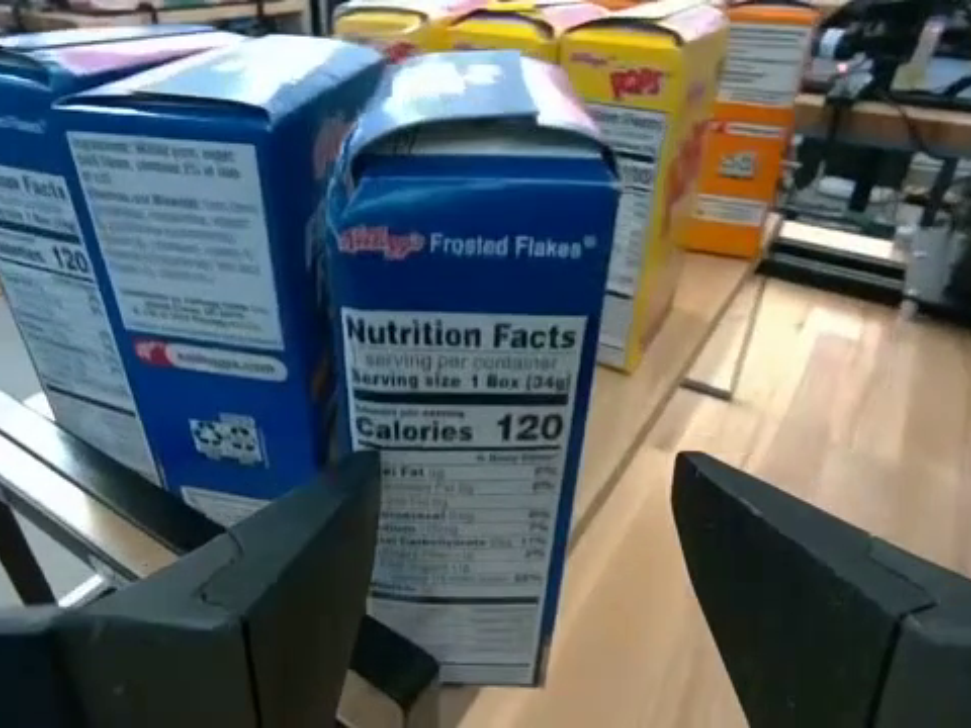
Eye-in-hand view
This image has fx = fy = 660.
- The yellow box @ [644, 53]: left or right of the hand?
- I'd say right.
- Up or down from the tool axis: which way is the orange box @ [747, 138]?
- To aim directly at the orange box @ [747, 138], the end effector must shift, in its own frame, up.
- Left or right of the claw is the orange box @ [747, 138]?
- For the orange box @ [747, 138], it's right.
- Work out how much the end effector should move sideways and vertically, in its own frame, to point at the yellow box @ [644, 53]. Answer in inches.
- It's 1.7 in right and 3.1 in up in the gripper's frame.
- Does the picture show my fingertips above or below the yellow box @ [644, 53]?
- The fingertips appear below the yellow box @ [644, 53] in the picture.
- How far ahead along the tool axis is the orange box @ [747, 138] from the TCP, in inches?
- The orange box @ [747, 138]: 9.9 in.
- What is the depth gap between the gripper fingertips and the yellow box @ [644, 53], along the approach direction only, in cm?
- About 12.9 cm, forward only.
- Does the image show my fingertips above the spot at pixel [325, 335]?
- No.
